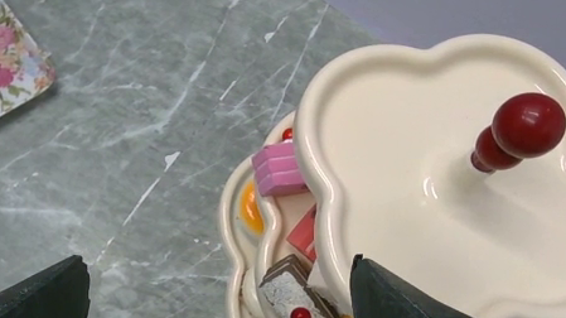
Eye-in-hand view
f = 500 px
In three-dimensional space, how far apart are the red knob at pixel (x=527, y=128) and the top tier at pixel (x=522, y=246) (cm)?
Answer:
9.1 cm
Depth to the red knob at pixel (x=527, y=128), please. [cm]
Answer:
21.7 cm
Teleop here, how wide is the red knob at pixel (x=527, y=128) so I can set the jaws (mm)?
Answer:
27 mm
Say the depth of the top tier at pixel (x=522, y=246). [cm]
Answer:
27.8 cm
